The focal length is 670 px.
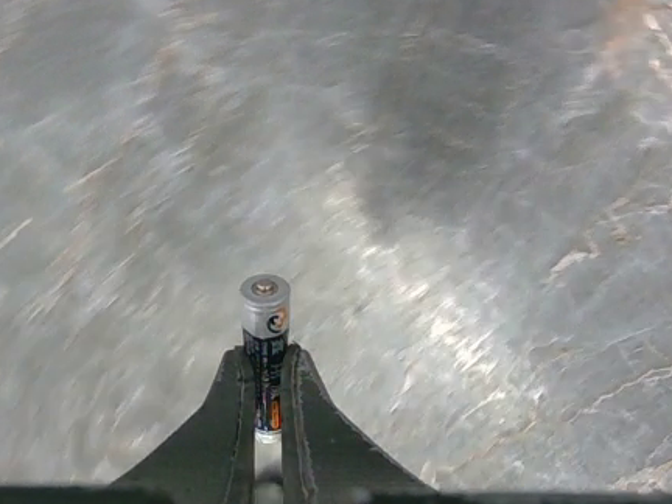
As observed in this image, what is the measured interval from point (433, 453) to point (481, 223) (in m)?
0.08

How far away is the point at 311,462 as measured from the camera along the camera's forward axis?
8.3 cm

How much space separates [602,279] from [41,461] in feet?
0.77

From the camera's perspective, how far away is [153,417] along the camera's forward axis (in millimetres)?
251

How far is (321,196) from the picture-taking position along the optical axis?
201 mm

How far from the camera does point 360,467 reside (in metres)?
0.08

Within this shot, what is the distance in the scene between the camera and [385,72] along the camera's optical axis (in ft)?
0.60

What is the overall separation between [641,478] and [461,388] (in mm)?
59

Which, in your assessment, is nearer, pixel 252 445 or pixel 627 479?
pixel 252 445

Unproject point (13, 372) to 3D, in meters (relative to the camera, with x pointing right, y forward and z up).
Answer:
(-0.133, 0.264, -0.050)

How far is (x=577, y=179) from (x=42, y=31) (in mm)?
164

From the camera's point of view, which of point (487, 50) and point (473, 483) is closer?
point (487, 50)

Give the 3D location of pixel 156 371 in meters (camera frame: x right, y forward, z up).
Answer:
(-0.067, 0.242, -0.044)

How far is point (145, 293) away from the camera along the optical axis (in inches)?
9.10

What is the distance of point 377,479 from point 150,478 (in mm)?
27

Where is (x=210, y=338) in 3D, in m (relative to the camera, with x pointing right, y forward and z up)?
(-0.044, 0.230, -0.030)

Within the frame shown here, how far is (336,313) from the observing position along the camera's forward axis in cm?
21.3

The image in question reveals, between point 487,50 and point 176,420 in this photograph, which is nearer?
point 487,50

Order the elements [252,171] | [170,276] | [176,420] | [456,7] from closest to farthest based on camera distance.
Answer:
[456,7]
[252,171]
[170,276]
[176,420]

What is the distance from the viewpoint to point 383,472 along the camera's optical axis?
0.266ft

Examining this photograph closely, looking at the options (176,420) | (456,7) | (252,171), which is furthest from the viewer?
(176,420)

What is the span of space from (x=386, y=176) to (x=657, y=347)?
3.46 inches

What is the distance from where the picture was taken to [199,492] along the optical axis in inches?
2.86
